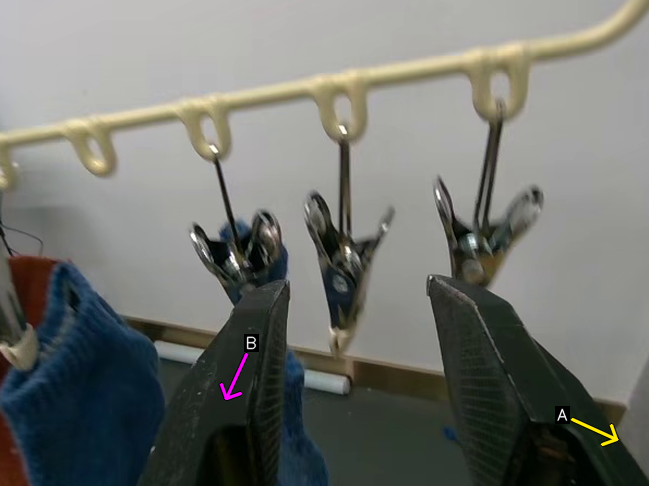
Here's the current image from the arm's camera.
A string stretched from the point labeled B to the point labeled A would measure 6 cm.
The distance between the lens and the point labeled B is 6 cm.
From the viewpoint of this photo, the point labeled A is 6 cm away.
